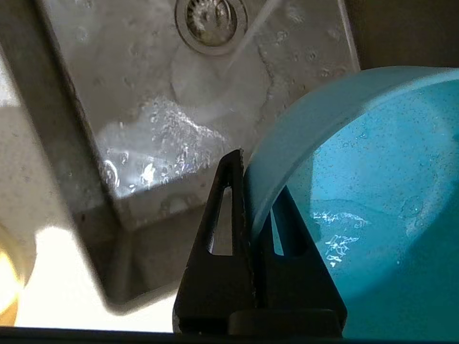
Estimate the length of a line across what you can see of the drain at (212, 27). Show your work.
True size ≈ 10.5 cm
Endpoints: (177, 27), (246, 27)
Size in the image = 246 - 177 = 69 px
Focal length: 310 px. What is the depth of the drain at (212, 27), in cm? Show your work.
Distance from the camera = focal length · true size / size in the image = 310 · 10.5 / 69 = 47.2 cm
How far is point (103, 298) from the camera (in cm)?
25.1
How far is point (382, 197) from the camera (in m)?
0.16
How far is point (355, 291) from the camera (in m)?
0.16
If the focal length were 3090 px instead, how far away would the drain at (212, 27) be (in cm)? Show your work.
Distance from the camera = focal length · true size / size in the image = 3090 · 10.5 / 69 = 470.2 cm
